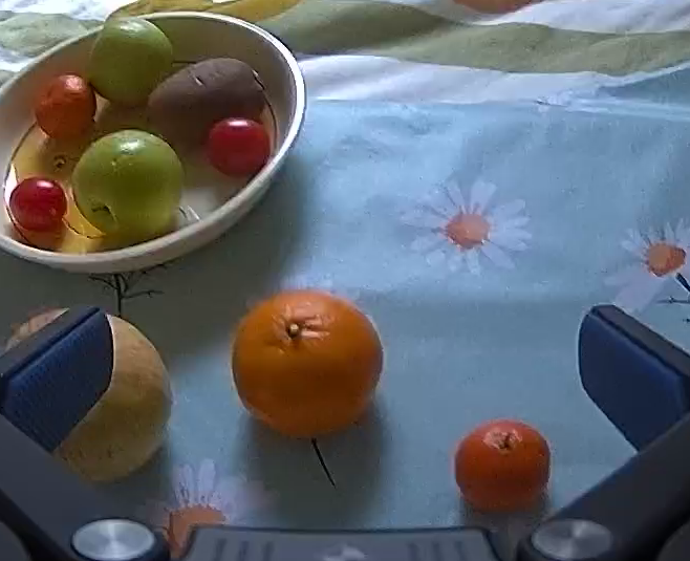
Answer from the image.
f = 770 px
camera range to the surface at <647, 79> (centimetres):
45
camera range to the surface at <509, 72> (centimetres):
71
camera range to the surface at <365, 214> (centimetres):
39
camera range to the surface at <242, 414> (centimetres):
33
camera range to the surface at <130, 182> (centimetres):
36
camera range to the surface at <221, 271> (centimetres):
38
